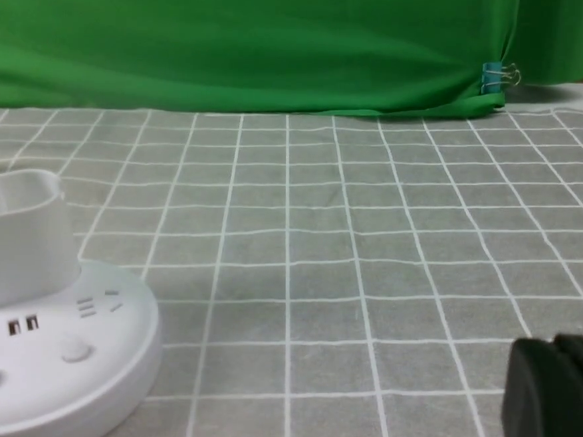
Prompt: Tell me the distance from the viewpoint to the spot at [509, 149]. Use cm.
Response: Maybe 56.0 centimeters.

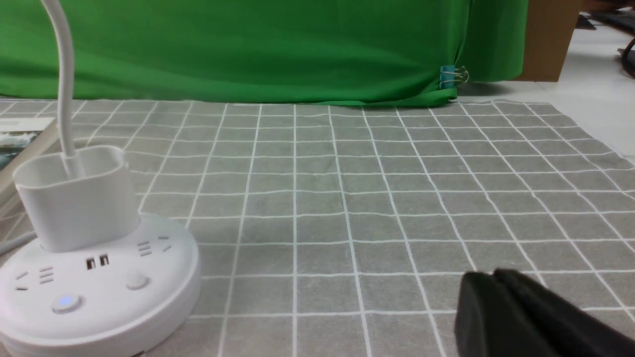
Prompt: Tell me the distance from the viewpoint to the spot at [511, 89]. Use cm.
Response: Maybe 69.5 centimeters.

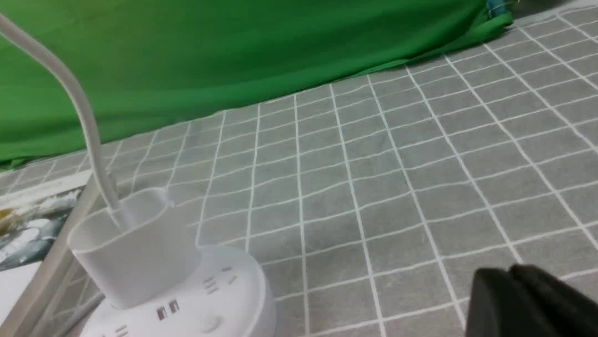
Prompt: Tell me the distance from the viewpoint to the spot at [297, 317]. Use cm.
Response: Maybe 33.9 centimeters.

